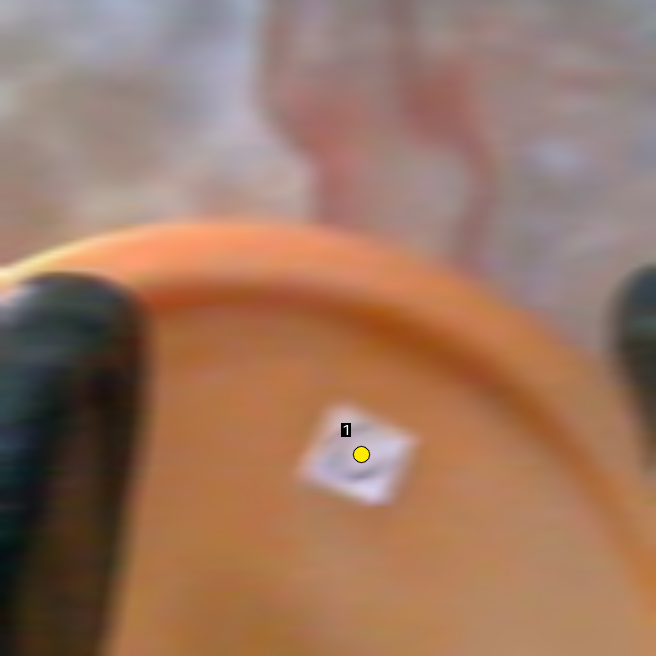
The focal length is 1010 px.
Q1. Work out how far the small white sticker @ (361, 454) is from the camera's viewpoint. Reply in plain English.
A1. That's 139mm.

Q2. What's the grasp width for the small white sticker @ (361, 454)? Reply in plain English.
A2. 12mm or so.

